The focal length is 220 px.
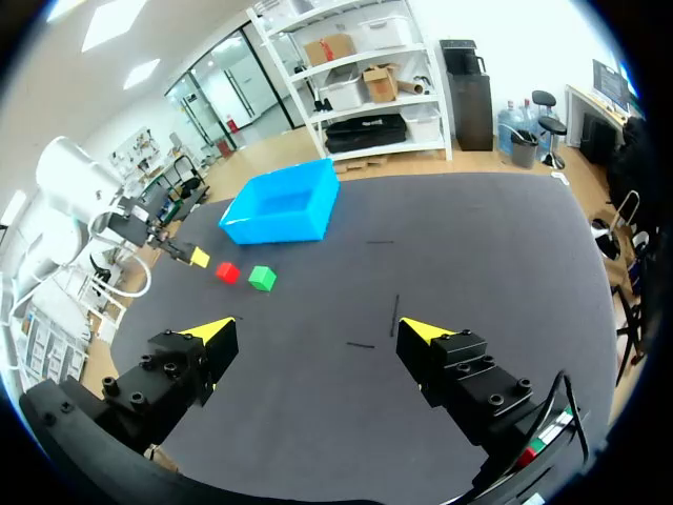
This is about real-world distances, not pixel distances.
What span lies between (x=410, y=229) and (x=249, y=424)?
37.7 cm

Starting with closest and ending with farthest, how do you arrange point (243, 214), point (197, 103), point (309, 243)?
point (309, 243) < point (243, 214) < point (197, 103)

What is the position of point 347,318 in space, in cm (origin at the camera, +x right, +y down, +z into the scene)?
(3.0, 9.6, 28.3)

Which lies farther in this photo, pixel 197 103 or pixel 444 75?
pixel 197 103

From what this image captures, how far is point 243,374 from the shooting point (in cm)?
27.4

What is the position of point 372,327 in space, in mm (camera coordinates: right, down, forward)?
(59, 102, 260)

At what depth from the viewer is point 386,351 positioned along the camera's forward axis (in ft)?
0.765

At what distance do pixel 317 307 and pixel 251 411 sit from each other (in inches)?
7.18

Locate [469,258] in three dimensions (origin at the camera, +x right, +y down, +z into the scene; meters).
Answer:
(0.201, 0.017, 0.263)

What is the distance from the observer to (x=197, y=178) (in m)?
3.152

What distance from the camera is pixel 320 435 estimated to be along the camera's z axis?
0.187 m

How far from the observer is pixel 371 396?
203mm

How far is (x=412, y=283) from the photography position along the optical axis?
278 mm

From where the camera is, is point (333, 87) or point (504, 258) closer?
point (504, 258)

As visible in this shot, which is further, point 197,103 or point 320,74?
point 197,103

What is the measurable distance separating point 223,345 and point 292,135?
359.5 centimetres

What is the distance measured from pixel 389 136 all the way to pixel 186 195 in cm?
336.2

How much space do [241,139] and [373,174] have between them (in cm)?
329.3

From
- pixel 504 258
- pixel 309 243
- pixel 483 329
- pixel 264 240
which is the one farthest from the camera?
pixel 264 240

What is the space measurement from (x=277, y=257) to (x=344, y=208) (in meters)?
0.159

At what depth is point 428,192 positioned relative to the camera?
1.230 feet

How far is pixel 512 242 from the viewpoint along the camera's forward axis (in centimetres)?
24.3

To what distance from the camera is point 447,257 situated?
280 mm
